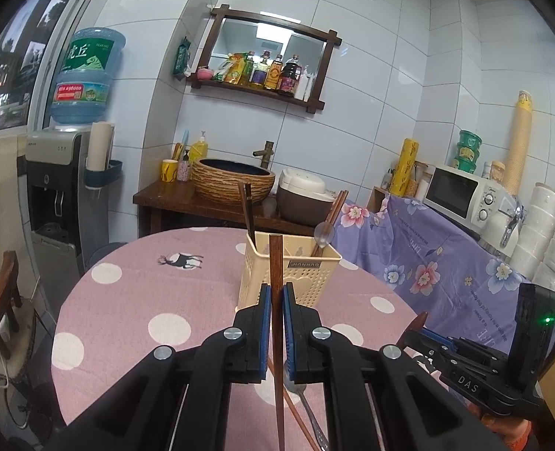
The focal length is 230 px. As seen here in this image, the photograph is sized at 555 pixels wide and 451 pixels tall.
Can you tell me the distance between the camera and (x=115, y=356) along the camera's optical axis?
217 mm

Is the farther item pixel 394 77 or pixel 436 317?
pixel 394 77

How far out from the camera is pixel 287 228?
0.916 m

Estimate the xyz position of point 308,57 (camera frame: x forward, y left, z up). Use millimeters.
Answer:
(1057, -180, 981)

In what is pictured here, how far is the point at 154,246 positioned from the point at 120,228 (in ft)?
1.875

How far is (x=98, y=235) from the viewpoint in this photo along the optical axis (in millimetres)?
771

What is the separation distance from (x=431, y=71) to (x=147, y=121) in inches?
69.74

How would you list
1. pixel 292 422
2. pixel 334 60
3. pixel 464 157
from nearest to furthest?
1. pixel 292 422
2. pixel 464 157
3. pixel 334 60

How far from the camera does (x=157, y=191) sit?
0.875 metres

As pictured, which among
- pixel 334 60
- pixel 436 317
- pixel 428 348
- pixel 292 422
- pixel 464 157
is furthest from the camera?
pixel 334 60

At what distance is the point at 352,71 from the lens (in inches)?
43.30

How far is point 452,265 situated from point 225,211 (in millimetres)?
934

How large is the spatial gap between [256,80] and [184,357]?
48.53 inches

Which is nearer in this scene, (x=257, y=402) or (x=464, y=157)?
(x=257, y=402)

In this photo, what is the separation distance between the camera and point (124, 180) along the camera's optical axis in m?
0.806

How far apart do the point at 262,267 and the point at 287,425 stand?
8.66 inches

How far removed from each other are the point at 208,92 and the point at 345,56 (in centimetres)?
84.8

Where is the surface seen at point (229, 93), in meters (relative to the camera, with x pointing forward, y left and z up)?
(1.084, 0.265, 0.732)

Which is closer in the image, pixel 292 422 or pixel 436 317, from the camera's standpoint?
pixel 292 422

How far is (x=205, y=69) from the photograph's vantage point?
0.930m

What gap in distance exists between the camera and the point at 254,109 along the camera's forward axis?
1.141 m

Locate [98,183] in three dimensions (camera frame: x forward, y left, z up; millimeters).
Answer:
(602, 623, 152)

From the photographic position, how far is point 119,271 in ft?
1.239
